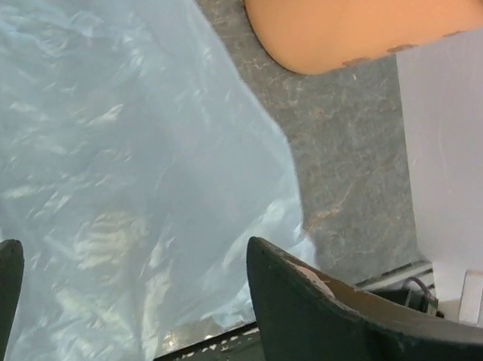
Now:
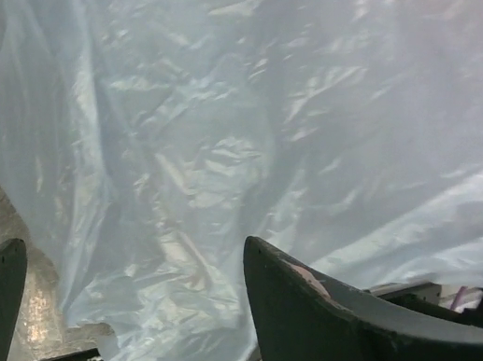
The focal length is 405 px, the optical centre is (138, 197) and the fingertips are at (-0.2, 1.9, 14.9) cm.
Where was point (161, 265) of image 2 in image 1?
[62, 314]
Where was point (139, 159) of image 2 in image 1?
[32, 243]
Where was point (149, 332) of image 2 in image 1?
out of view
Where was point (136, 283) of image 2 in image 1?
[49, 330]
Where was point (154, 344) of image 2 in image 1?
out of view
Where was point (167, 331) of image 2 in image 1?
out of view
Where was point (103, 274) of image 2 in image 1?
[27, 328]
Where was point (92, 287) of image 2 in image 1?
[22, 339]
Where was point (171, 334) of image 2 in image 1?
out of view
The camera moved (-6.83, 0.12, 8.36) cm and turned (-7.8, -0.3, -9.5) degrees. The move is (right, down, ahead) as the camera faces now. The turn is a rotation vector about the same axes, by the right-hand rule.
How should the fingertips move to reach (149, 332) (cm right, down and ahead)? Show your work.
Match in image 1: out of view, so can't triangulate
Depth ≈ 21.2 cm
Right of the camera = (x - centre x) · depth / focal length = (149 - 138) · 21.2 / 405 = 0.6 cm
Down from the camera = (y - centre y) · depth / focal length = (332 - 197) · 21.2 / 405 = 7.1 cm
From the fingertips = (right, down, depth) - fingertips = (0.6, 7.1, 21.2) - (-0.2, 1.9, 14.9) = (0.8, 5.2, 6.3) cm
If I closed now, would that point be between the fingertips? no
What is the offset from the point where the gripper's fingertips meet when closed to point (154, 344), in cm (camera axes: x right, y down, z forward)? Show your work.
Match in image 1: out of view, so can't triangulate
Depth ≈ 21.5 cm
Right of the camera = (x - centre x) · depth / focal length = (154 - 138) · 21.5 / 405 = 0.8 cm
Down from the camera = (y - centre y) · depth / focal length = (344 - 197) · 21.5 / 405 = 7.8 cm
From the fingertips = (right, down, depth) - fingertips = (0.8, 7.8, 21.5) - (-0.2, 1.9, 14.9) = (1.0, 5.9, 6.6) cm
If I closed now, would that point be between the fingertips? no
